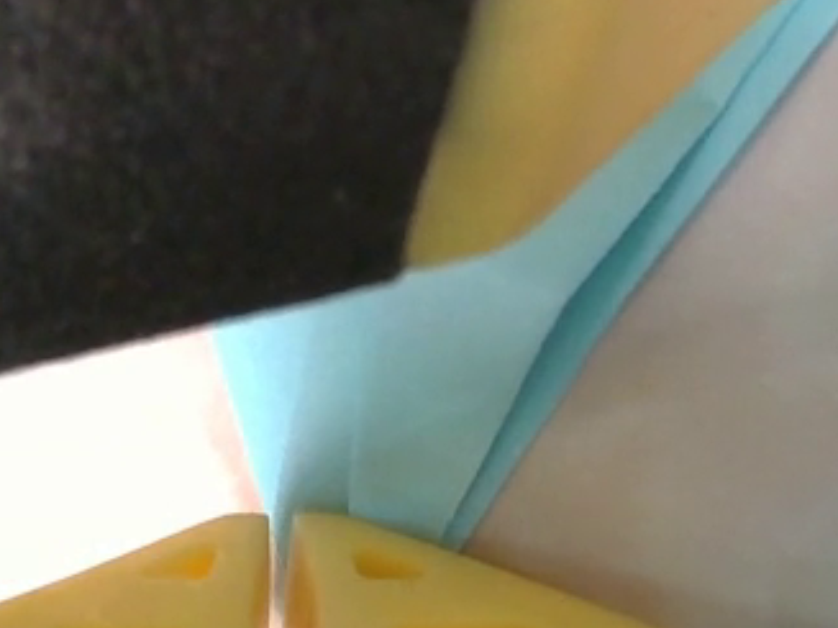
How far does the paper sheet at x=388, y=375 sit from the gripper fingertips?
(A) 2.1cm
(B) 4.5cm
(A) 2.1cm

